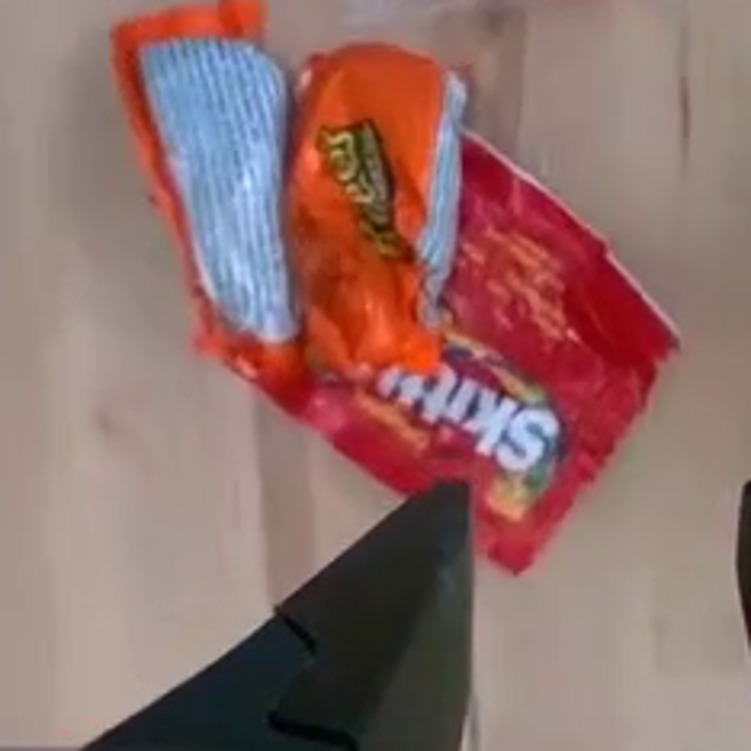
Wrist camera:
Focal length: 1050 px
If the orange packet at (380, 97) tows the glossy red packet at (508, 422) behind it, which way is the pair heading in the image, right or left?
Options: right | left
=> left
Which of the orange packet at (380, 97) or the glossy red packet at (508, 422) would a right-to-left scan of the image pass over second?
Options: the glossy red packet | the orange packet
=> the orange packet
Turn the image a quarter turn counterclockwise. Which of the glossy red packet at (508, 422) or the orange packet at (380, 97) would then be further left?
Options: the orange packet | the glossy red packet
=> the orange packet
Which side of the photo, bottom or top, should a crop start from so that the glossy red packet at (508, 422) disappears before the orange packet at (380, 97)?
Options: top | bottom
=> bottom
